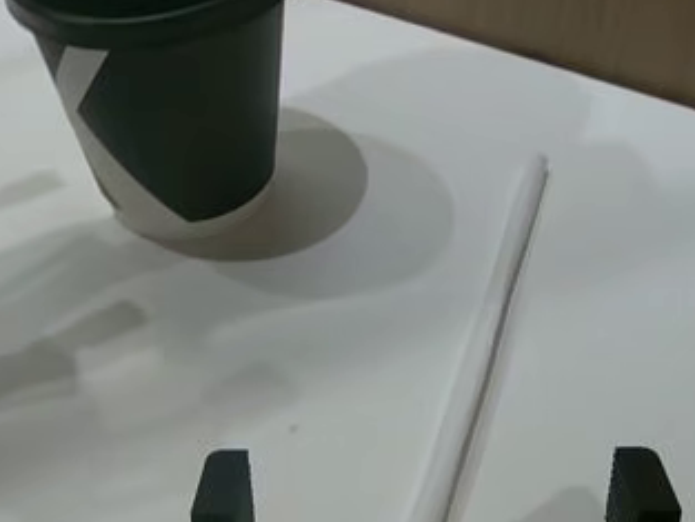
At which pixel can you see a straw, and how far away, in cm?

x=476, y=383, 27.2 cm

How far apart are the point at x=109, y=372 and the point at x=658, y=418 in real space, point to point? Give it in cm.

17.1

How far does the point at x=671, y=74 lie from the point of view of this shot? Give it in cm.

37.3

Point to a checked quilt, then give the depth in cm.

Not visible.

